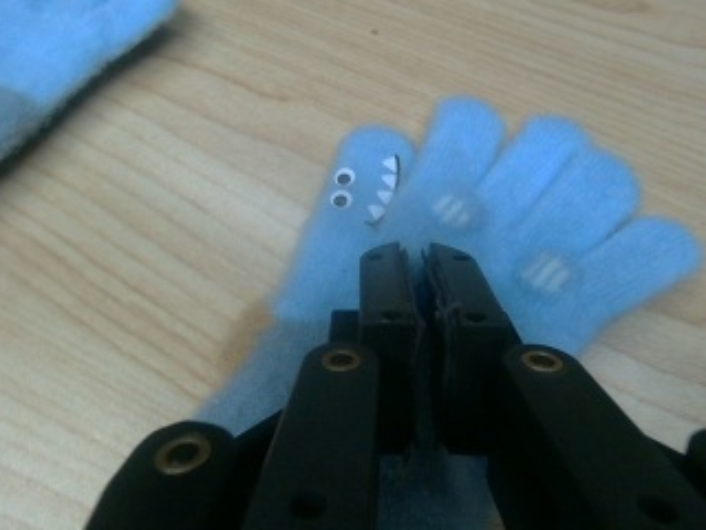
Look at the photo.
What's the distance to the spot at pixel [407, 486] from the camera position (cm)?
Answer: 8.3 centimetres.
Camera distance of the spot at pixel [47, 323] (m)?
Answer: 0.115 metres.
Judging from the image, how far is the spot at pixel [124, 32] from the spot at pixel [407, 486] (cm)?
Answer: 14.3 centimetres.
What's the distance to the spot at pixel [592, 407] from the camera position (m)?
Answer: 0.061 metres.
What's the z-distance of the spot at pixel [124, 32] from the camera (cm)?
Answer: 14.1 centimetres.
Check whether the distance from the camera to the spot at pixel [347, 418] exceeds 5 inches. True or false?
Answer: False.
